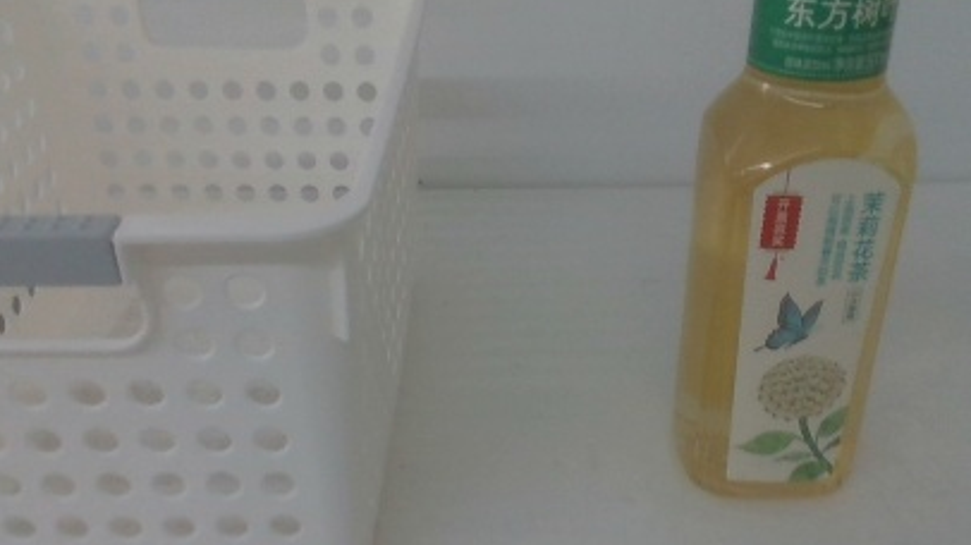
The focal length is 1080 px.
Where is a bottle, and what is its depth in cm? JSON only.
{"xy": [807, 142], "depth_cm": 29.6}
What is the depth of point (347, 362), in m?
0.270
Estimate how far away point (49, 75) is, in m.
0.465
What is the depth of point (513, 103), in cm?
60.3
